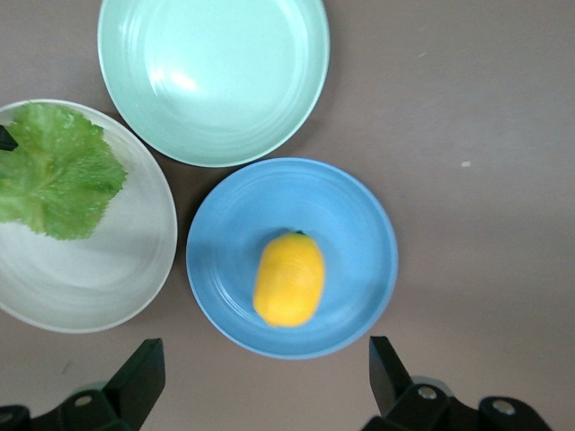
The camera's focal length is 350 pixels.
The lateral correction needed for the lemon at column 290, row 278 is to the right.
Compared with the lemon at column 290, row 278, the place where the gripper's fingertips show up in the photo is lower.
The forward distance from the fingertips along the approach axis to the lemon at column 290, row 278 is 13.1 cm.
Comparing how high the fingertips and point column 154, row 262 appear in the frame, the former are lower.
